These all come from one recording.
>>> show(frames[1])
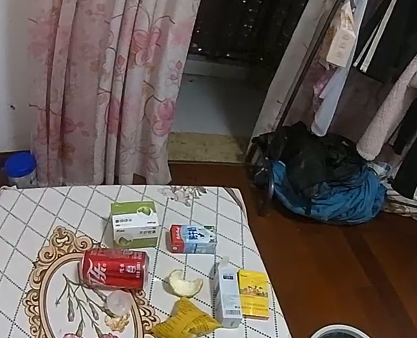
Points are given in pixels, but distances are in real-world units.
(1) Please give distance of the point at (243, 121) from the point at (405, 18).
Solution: ~128.8cm
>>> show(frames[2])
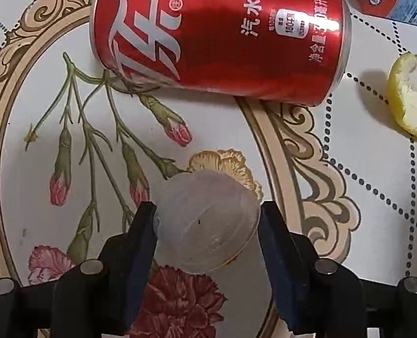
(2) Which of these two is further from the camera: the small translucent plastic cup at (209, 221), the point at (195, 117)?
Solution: The point at (195, 117)
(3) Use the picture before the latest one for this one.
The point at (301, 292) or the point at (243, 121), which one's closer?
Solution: The point at (301, 292)
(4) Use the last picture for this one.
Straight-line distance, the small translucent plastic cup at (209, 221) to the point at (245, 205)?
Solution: ~1.7cm
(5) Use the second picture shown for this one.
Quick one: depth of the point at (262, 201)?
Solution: ~14.1cm
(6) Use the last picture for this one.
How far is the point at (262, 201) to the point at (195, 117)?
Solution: ~5.4cm
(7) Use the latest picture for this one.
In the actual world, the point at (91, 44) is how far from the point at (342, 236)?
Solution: ~14.8cm
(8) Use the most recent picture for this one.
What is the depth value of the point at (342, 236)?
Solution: ~13.5cm
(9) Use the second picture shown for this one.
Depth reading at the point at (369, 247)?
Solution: ~13.2cm
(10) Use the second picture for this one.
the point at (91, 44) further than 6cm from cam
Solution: Yes
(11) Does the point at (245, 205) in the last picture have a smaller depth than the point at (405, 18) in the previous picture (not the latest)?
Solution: Yes
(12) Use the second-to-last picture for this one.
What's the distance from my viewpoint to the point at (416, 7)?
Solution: ~102.6cm
